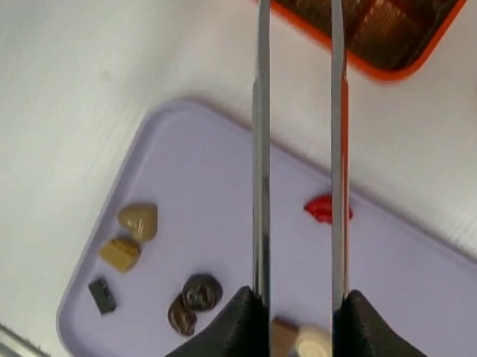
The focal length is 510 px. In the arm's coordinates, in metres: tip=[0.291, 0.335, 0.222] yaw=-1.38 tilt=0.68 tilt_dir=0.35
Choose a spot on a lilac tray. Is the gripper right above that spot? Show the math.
Lilac tray: pixel (452, 308)
Going straight down, the gripper lands at: (342, 203)
Gap right in the image ≈ 0.079 m
Gap up in the image ≈ -0.073 m
Image right, in the arm's axes = (cos(yaw), sin(yaw)) = (cos(-1.38), sin(-1.38)) = (0.190, -0.982)
Image up, in the arm's axes = (-sin(yaw), cos(yaw)) = (0.982, 0.190)
Move = gap right × image right + gap up × image up = 0.079 × (0.190, -0.982) + (-0.073) × (0.982, 0.190) = (-0.057, -0.091) m
Target = tip + move = (0.291, 0.335) + (-0.057, -0.091) = (0.234, 0.244) m
Distance to move = √((-0.057)² + (-0.091)²) = 0.107 m
Lined up (within 0.02 m)? 0.107 ≥ 0.02, so no
